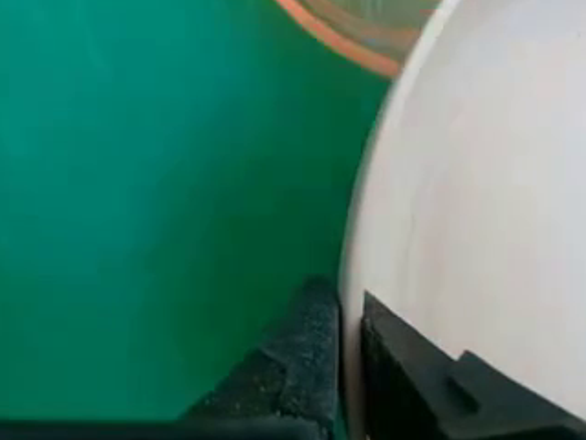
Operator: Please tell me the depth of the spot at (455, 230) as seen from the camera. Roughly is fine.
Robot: 0.13 m
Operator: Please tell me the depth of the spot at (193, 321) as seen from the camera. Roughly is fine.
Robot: 0.16 m
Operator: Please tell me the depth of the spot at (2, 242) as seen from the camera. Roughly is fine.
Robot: 0.14 m
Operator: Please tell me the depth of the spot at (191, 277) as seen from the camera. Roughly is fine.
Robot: 0.16 m
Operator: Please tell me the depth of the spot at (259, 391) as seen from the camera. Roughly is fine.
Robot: 0.07 m
